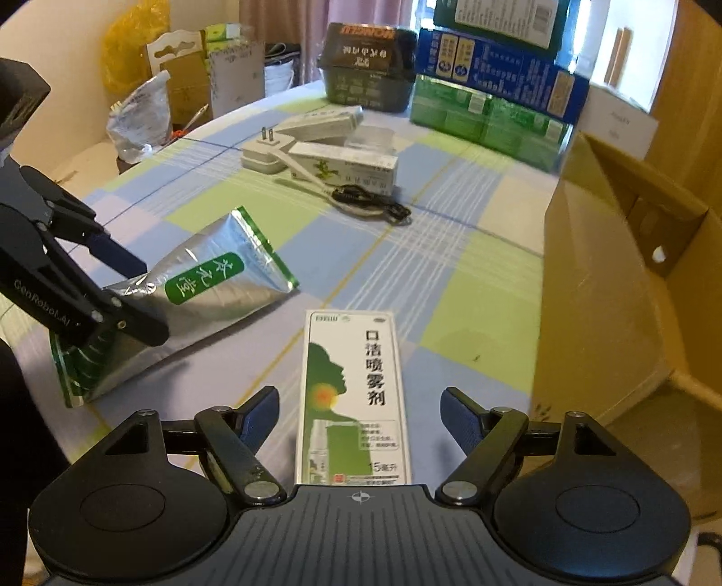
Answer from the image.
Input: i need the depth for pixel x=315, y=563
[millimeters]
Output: It's roughly 40 millimeters from the lens.
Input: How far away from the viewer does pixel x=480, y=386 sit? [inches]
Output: Looks like 8.5 inches.
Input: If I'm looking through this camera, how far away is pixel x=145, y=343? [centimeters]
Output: Pixel x=145, y=343 sits about 17.2 centimeters away.
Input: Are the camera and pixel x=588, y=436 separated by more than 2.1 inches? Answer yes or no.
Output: yes
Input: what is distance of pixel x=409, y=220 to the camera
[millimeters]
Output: 335 millimeters or so.
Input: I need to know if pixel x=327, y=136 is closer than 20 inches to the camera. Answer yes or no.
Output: yes
